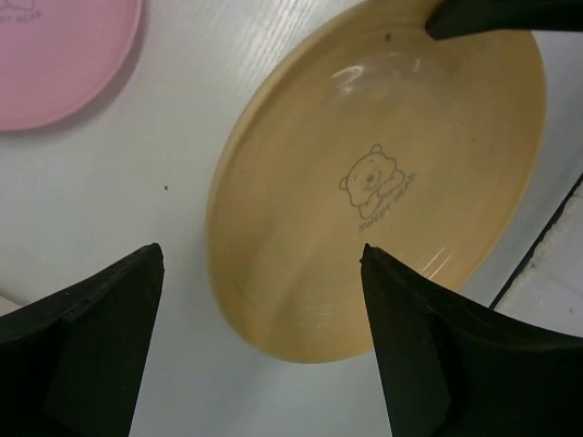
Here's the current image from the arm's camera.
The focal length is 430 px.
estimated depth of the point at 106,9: 29 cm
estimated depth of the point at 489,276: 36 cm
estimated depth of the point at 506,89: 22 cm
